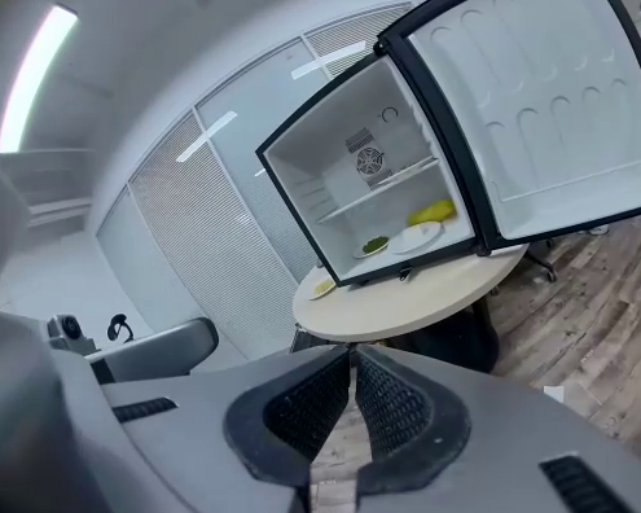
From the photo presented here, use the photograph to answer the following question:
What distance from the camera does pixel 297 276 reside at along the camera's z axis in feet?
5.399

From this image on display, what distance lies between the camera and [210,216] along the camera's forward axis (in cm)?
161.1

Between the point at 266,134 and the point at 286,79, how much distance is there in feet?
1.557

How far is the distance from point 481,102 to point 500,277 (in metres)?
0.309

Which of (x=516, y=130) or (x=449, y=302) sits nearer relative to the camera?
(x=516, y=130)

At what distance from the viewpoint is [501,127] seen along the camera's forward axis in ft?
0.604

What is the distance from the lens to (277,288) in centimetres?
170.4

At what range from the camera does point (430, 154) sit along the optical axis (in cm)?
45.2

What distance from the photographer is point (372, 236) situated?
0.666 metres

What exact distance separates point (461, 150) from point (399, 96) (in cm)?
30.9

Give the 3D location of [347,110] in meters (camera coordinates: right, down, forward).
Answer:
(0.060, -0.385, 0.441)

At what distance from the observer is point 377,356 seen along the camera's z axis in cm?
8.5

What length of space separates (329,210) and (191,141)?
5.536 feet

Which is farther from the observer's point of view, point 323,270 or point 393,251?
point 323,270

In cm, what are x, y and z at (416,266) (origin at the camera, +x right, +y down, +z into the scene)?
(23.3, 2.5, 43.9)

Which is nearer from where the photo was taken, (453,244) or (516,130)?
(516,130)

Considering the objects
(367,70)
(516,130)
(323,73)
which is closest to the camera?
(516,130)

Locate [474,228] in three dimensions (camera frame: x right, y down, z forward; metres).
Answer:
(0.312, -0.057, 0.322)

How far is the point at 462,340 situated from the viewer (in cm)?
82.1

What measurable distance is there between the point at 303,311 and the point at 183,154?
5.984 feet

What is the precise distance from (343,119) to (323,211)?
280 mm

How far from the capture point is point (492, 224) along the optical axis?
268 mm

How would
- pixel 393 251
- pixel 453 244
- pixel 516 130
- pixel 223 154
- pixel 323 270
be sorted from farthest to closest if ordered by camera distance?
pixel 223 154
pixel 323 270
pixel 393 251
pixel 453 244
pixel 516 130
